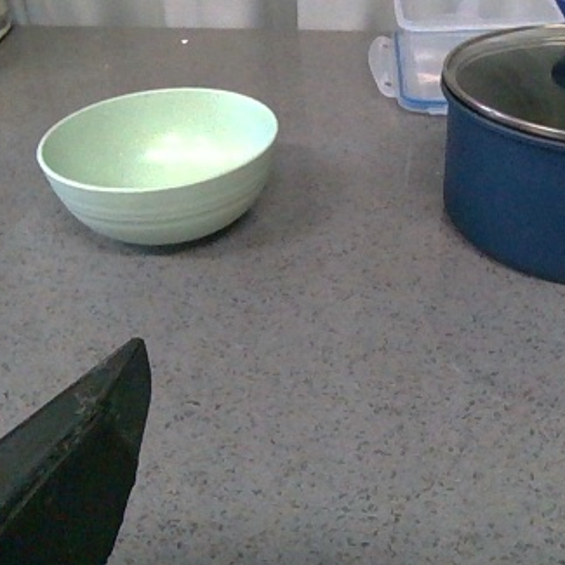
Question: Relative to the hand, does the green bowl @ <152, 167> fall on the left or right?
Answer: left

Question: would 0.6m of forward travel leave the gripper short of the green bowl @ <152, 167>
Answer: no

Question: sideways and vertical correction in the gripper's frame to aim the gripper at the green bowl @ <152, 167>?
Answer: left 0.145m, down 0.132m

